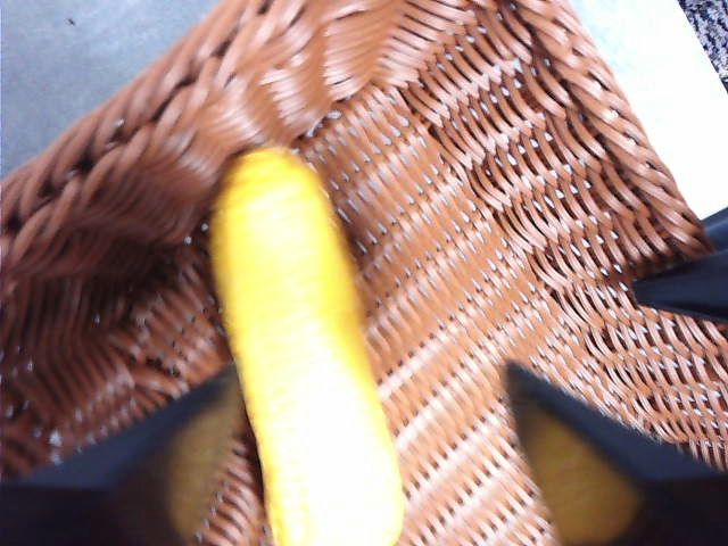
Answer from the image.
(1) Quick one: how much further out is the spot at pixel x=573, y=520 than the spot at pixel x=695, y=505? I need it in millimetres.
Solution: Around 35 mm.
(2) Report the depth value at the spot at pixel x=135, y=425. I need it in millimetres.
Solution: Around 103 mm.
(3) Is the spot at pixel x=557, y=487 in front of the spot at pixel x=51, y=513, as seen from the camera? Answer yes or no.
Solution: No.
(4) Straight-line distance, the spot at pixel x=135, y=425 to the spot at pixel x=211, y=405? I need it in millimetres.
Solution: Around 31 mm.
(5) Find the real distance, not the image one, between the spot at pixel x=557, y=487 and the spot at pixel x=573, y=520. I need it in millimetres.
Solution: Around 8 mm.
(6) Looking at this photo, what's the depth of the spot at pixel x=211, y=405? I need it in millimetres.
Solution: Around 133 mm.
